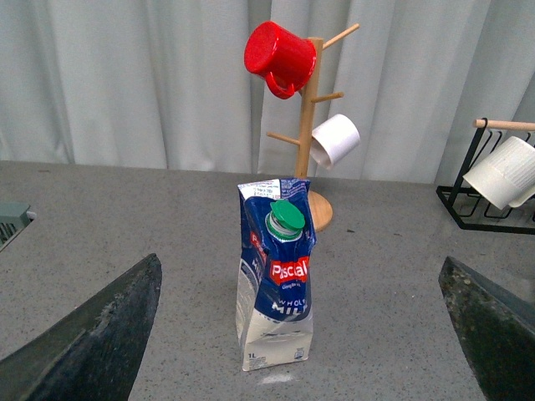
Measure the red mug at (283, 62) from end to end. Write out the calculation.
Physical span ≈ 9.1 cm
Opposite edges: (246, 44), (309, 76)
Span in the image = √((309 − 246)² + (76 − 44)²) = 71 px
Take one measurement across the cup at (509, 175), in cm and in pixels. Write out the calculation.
Physical span ≈ 9.7 cm
Opposite edges: (491, 154), (528, 197)
Span in the image = √((528 − 491)² + (197 − 154)²) = 57 px
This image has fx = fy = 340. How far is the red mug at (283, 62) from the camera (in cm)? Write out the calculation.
Depth = focal length × physical span ÷ span in the image = 340 × 9.1 ÷ 71 = 43.6 cm
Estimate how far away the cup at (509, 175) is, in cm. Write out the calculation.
Depth = focal length × physical span ÷ span in the image = 340 × 9.7 ÷ 57 = 57.9 cm
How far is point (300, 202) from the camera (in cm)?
28.7
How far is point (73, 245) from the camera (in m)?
0.512
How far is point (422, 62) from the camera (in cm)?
59.7
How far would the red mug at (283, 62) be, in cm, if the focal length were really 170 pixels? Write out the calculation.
Depth = focal length × physical span ÷ span in the image = 170 × 9.1 ÷ 71 = 21.8 cm
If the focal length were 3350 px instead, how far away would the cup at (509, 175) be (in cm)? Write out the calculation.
Depth = focal length × physical span ÷ span in the image = 3350 × 9.7 ÷ 57 = 570.1 cm
